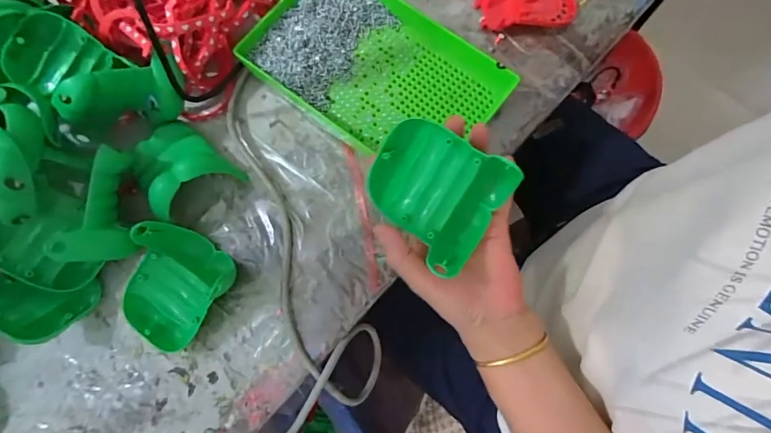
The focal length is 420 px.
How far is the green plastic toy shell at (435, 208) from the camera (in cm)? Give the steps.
Edge pixels: (509, 158), (431, 272)
Real size: about 10.2 cm
Size in pixels = sqrt((509 - 431)^2 + (272 - 158)^2) = 138 px
Distance = focal length * real size / size in pixels = 420 * 10.2 / 138 = 31.0 cm
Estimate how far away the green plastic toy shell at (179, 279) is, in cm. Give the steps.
Edge pixels: (168, 222), (169, 352)
Real size: about 11.5 cm
Size in pixels = sqrt((169 - 168)^2 + (352 - 222)^2) = 130 px
Distance = focal length * real size / size in pixels = 420 * 11.5 / 130 = 37.2 cm
